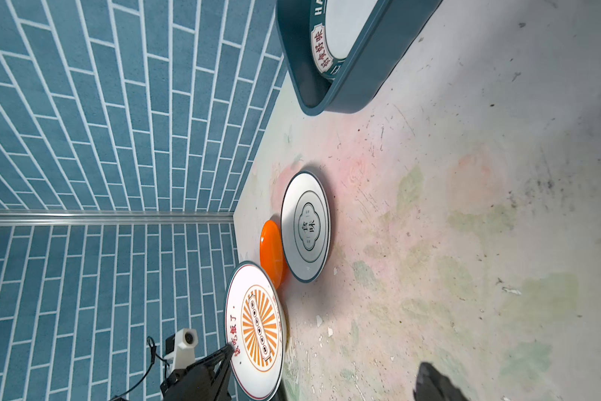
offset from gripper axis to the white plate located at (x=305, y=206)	0.1in to the right, then 3.1in down
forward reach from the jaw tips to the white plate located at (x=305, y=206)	14.4in
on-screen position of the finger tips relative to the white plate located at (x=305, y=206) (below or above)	below
